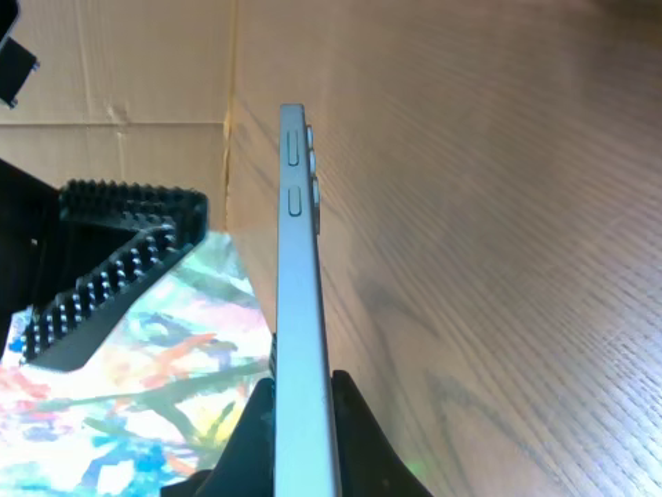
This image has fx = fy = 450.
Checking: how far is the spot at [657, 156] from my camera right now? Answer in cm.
16.1
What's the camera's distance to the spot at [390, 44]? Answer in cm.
29.6
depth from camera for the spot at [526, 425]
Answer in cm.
22.4
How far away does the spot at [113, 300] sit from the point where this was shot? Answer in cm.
12.5
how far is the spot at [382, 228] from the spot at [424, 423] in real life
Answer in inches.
5.3
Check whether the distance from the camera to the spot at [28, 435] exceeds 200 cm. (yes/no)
no
